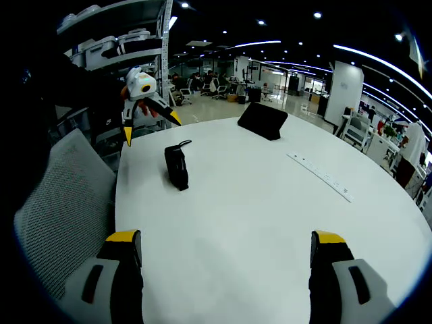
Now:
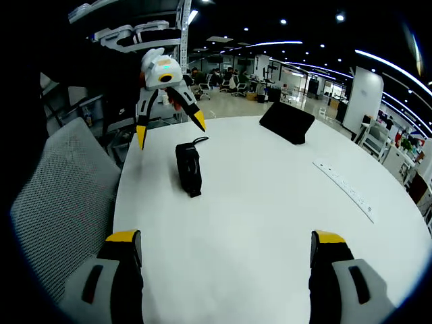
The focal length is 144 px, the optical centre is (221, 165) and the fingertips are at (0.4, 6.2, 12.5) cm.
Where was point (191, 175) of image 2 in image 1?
[179, 171]
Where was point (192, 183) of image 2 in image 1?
[180, 180]
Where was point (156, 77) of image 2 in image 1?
[139, 87]
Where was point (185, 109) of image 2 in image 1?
[163, 113]
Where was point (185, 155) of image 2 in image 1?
[173, 155]
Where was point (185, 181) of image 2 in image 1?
[175, 178]
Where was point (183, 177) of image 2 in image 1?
[172, 175]
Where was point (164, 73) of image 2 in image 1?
[145, 84]
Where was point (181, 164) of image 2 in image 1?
[170, 163]
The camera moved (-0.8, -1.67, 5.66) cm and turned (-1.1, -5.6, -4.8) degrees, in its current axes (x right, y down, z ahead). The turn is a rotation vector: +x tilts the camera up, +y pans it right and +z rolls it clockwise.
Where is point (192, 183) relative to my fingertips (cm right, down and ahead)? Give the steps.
Same point in image 1: (180, 180)
Lens distortion: small
With the camera's turn undone = (180, 180) rotated by (1.1, 5.6, 4.8) degrees = (194, 174)
Disparity in y = 174 − 183 = -9 px, too small to triangulate
Estimated depth ≈ 28.6 cm
Right of the camera = (x − centre x) × depth / focal length = (192 − 221) × 28.6 / 144 = -5.8 cm
Down from the camera = (y − centre y) × depth / focal length = (183 − 165) × 28.6 / 144 = 3.6 cm
Offset = (right, down, depth) − fingertips = (-5.8, 3.6, 28.6) − (0.4, 6.2, 12.5) = (-6.2, -2.6, 16.1) cm
Between the fingers? no
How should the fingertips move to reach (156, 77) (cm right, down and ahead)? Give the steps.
Same point in image 1: (139, 87)
Lens distortion: too large to triangulate
Estimated depth ≈ 20.6 cm
Right of the camera ≈ -11.8 cm
Down from the camera ≈ -16.1 cm
Offset = (right, down, depth) − fingertips = (-11.8, -16.1, 20.6) − (0.4, 6.2, 12.5) = (-12.2, -22.3, 8.1) cm
Between the fingers? no
